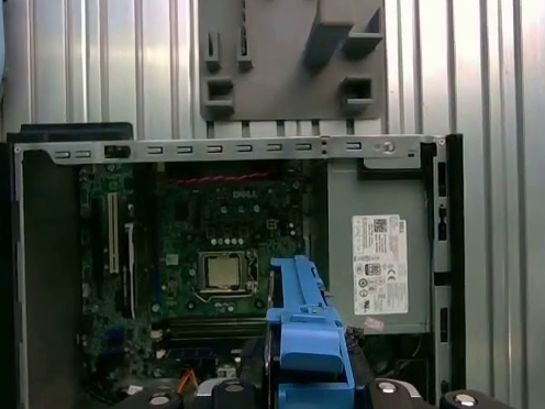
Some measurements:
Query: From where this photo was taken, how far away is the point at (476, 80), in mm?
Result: Approximately 493 millimeters
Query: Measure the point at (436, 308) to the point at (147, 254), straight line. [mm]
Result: Approximately 273 millimeters
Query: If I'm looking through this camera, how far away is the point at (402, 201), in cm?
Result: Approximately 34.0 centimeters
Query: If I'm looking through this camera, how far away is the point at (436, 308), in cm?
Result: Approximately 33.4 centimeters
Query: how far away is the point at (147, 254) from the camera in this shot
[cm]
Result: Approximately 43.8 centimeters
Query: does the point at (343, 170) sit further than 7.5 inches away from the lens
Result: Yes
